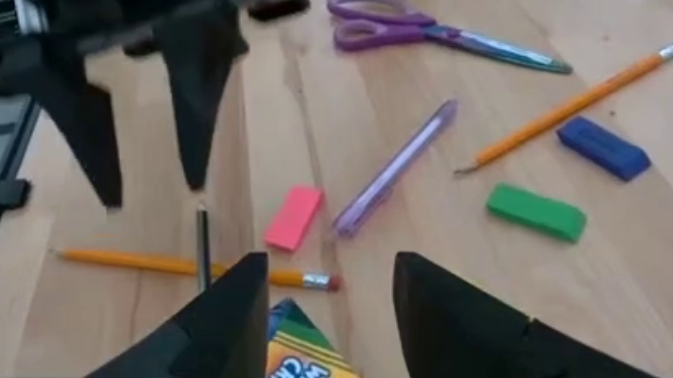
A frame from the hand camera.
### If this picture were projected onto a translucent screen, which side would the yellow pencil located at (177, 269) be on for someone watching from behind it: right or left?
Right

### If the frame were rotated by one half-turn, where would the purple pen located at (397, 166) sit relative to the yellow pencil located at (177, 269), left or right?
Left

